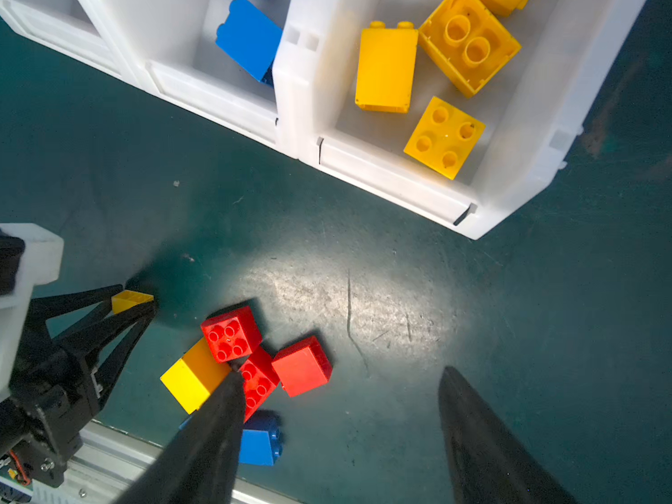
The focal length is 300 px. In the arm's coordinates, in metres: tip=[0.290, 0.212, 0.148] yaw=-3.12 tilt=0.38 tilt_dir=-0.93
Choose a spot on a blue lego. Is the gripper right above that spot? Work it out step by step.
Blue lego: at (247, 35)
Spot straight below the gripper: (375, 268)
Error right in the picture ~ -0.078 m
Error up in the picture ~ 0.144 m
Picture right, in the arm's axes = (cos(yaw), sin(yaw)) = (cos(-3.12), sin(-3.12)) = (-1.000, -0.022)
Picture up, in the arm's axes = (-sin(yaw), cos(yaw)) = (0.022, -1.000)
Move = error right * picture right + error up * picture up = -0.078 * (-1.000, -0.022) + 0.144 * (0.022, -1.000) = (0.081, -0.142) m
Target = tip + move = (0.290, 0.212) + (0.081, -0.142) = (0.371, 0.070) m
Length of the move = sqrt(0.081**2 + (-0.142)**2) = 0.163 m
Lined up (within 0.02 m)? 0.163 >= 0.02, so no
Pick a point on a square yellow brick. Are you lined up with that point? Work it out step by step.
Square yellow brick: at (196, 374)
Spot straight below the gripper: (375, 268)
Error right in the picture ~ -0.140 m
Error up in the picture ~ -0.086 m
Picture right, in the arm's axes = (cos(yaw), sin(yaw)) = (cos(-3.12), sin(-3.12)) = (-1.000, -0.022)
Picture up, in the arm's axes = (-sin(yaw), cos(yaw)) = (0.022, -1.000)
Move = error right * picture right + error up * picture up = -0.140 * (-1.000, -0.022) + (-0.086) * (0.022, -1.000) = (0.138, 0.089) m
Target = tip + move = (0.290, 0.212) + (0.138, 0.089) = (0.428, 0.301) m
Length of the move = sqrt(0.138**2 + 0.089**2) = 0.164 m
Lined up (within 0.02 m)? 0.164 >= 0.02, so no
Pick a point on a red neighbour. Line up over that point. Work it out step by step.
Red neighbour: at (301, 365)
Spot straight below the gripper: (375, 268)
Error right in the picture ~ -0.055 m
Error up in the picture ~ -0.075 m
Picture right, in the arm's axes = (cos(yaw), sin(yaw)) = (cos(-3.12), sin(-3.12)) = (-1.000, -0.022)
Picture up, in the arm's axes = (-sin(yaw), cos(yaw)) = (0.022, -1.000)
Move = error right * picture right + error up * picture up = -0.055 * (-1.000, -0.022) + (-0.075) * (0.022, -1.000) = (0.053, 0.076) m
Target = tip + move = (0.290, 0.212) + (0.053, 0.076) = (0.343, 0.288) m
Length of the move = sqrt(0.053**2 + 0.076**2) = 0.093 m
Lined up to begin with (within 0.02 m)? 0.093 >= 0.02, so no
